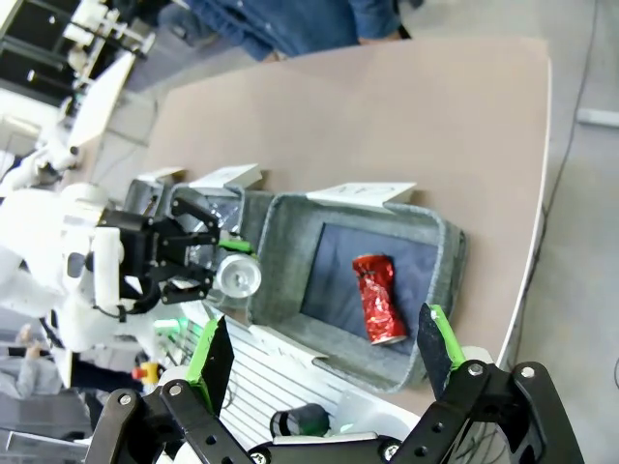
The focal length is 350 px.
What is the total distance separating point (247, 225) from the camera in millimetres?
601

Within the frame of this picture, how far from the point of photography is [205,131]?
3.032 ft

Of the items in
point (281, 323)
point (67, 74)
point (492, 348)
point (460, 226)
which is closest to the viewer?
point (492, 348)

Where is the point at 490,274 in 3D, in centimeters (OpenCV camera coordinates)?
(23.0, 4.6, 41.7)

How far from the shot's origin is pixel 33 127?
3.307m

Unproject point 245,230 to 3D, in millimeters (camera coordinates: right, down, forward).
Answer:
(-119, -14, 599)

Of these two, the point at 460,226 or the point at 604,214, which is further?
the point at 604,214

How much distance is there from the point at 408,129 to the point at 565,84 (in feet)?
3.463

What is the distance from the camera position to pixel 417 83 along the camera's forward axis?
53.9 cm

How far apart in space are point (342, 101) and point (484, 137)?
0.286 m

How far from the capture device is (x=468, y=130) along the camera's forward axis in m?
0.471

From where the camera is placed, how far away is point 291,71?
29.57 inches

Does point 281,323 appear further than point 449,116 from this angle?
Yes

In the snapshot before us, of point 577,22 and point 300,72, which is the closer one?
point 300,72

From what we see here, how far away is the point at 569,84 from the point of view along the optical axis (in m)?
1.017

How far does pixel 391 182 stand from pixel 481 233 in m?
0.167

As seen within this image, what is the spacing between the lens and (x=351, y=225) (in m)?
0.562

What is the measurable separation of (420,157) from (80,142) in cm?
207.1

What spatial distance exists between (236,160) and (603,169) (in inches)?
47.35

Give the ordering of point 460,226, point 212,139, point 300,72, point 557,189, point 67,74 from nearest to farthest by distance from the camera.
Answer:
1. point 460,226
2. point 300,72
3. point 212,139
4. point 557,189
5. point 67,74

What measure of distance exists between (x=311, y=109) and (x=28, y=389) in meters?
2.260

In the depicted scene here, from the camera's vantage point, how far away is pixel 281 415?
2.129 feet

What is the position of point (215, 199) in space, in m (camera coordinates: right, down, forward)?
(-0.226, -0.089, 0.779)
